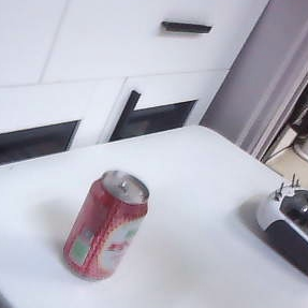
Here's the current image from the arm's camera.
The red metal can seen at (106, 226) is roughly 62 mm across.
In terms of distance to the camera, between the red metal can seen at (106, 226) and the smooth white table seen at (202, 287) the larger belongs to the smooth white table.
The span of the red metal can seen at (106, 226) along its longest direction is 124 mm.
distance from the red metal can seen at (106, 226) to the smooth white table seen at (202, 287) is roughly 182 mm
